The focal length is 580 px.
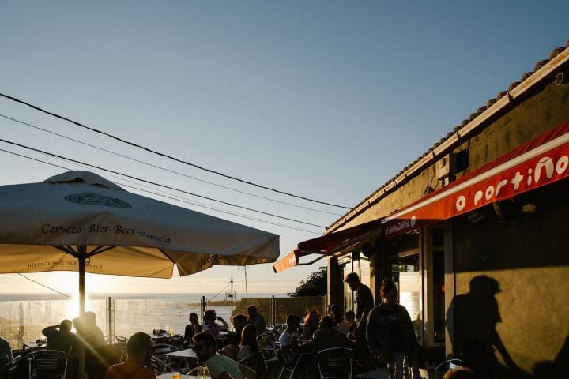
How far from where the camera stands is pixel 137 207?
5.16 m

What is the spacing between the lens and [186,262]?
25.9 feet

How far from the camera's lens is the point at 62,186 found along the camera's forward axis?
5.34 metres

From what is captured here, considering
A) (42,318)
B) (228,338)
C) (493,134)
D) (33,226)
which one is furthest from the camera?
(42,318)

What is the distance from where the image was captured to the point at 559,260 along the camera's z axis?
5543 millimetres

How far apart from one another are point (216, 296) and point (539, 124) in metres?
22.7

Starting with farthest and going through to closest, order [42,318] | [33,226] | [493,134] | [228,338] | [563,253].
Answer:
[42,318]
[228,338]
[493,134]
[563,253]
[33,226]

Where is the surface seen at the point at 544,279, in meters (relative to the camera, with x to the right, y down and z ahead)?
(2.60, 0.90, 5.77)

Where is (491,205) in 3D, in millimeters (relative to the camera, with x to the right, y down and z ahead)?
(2437, 190, 6793)

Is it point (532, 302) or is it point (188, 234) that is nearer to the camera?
point (188, 234)

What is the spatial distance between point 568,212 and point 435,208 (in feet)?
4.44

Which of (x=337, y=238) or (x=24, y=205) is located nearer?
(x=24, y=205)

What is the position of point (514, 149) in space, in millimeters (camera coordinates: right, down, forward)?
(2498, -434, 6293)

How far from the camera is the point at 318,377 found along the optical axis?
26.9 ft

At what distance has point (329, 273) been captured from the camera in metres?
21.0

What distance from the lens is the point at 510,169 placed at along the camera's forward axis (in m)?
4.72

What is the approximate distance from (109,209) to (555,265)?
165 inches

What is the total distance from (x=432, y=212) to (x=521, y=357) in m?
1.82

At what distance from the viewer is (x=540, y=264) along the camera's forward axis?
5871 millimetres

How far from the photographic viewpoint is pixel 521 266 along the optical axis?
624 cm

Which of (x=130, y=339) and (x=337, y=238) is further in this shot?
(x=337, y=238)

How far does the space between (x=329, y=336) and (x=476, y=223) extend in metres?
2.37

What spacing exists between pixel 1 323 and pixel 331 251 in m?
16.9
